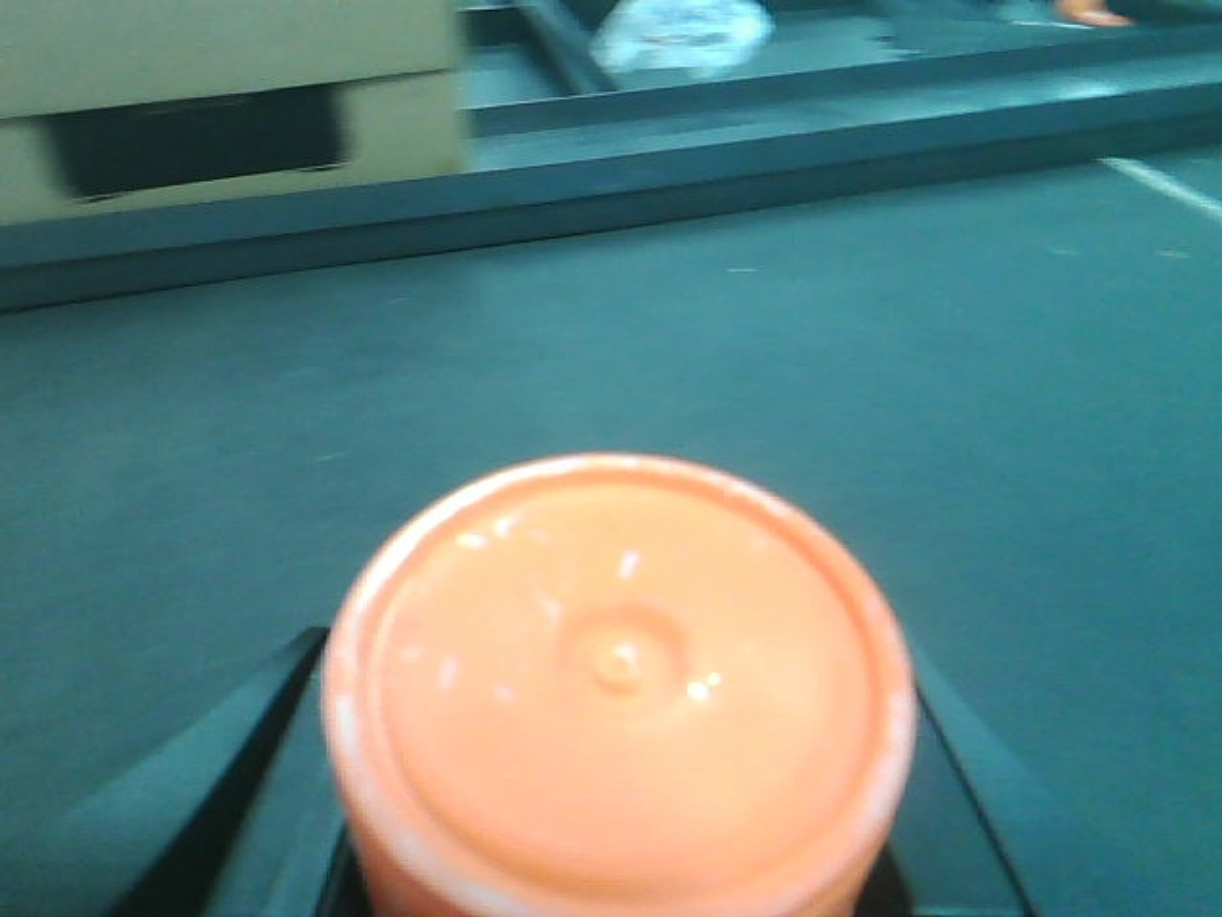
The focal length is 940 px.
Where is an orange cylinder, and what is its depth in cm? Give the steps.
Position in the image: (617, 686)
Edge pixels: (323, 685), (911, 685)
Apparent size = 911 - 323 = 588 px
Physical size: about 5.5 cm
Distance = focal length * physical size / apparent size = 940 * 5.5 / 588 = 8.8 cm
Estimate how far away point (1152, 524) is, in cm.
58.9
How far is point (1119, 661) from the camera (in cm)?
50.4
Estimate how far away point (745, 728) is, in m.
0.086
